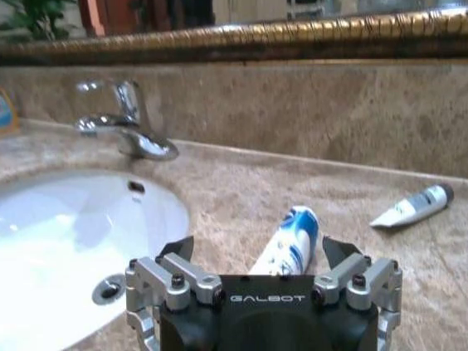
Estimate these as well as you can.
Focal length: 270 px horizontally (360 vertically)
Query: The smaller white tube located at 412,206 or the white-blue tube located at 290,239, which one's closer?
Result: the white-blue tube
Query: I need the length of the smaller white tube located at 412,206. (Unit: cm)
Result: 11 cm
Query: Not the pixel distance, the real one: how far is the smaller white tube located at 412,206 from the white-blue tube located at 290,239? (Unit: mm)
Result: 169 mm
